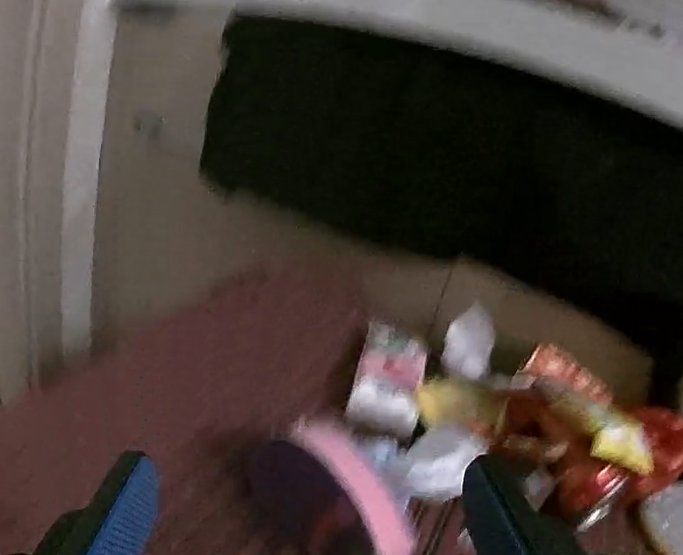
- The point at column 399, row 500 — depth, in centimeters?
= 27.8
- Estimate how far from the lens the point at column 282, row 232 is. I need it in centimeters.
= 57.4
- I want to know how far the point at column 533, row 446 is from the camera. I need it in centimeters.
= 32.4
